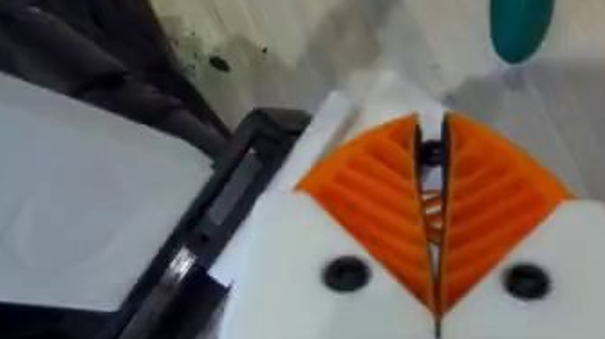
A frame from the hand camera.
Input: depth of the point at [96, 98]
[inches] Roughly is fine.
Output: Somewhere near 9 in.
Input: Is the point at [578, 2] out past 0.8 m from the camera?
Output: Nope.
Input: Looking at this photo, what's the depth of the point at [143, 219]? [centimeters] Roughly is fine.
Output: Approximately 21 cm.
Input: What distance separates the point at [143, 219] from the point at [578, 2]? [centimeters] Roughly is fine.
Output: Roughly 26 cm.
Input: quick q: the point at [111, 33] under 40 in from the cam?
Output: Yep.
